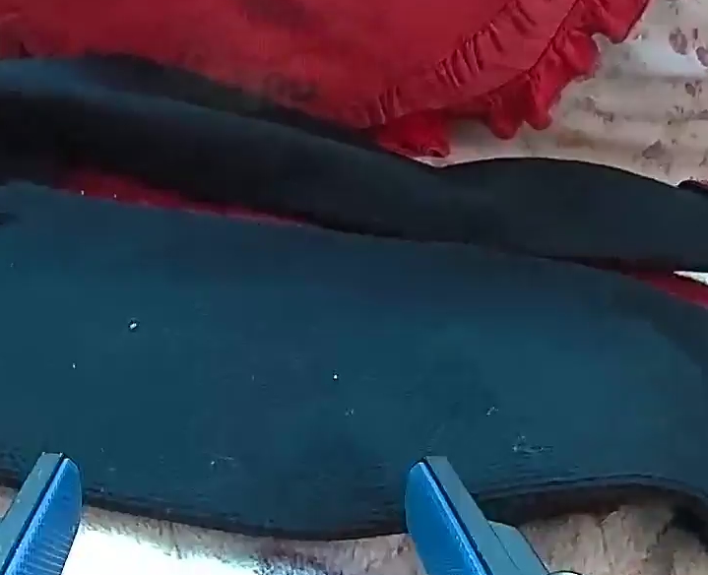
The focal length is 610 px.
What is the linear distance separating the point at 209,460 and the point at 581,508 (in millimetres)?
107

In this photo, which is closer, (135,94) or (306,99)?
(135,94)

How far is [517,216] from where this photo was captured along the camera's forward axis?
0.235m

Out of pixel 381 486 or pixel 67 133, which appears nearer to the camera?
pixel 381 486

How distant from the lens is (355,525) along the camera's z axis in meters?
0.148

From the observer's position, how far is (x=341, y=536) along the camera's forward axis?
148mm

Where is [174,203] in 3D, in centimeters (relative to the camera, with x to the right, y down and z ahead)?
(-7.0, -3.4, 23.2)

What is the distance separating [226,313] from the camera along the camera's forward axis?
0.184m

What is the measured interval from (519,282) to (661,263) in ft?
0.280

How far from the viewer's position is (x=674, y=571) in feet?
0.487

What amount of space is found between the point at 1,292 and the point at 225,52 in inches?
7.17

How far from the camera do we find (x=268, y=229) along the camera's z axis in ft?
0.702

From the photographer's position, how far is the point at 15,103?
0.222m

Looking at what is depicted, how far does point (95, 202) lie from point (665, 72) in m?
0.367

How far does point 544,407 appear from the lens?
167 mm

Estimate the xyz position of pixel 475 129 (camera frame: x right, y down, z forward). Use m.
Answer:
(0.082, -0.103, 0.385)

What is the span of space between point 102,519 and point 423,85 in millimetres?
269

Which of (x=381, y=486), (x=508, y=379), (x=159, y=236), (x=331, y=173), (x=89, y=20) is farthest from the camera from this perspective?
(x=89, y=20)

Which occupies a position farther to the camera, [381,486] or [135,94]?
[135,94]

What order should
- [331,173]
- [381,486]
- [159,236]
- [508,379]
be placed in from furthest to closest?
[331,173]
[159,236]
[508,379]
[381,486]

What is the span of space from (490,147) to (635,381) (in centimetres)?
23.2

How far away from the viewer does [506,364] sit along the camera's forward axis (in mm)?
178

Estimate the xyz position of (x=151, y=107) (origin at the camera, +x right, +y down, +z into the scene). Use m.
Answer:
(-0.080, -0.074, 0.230)
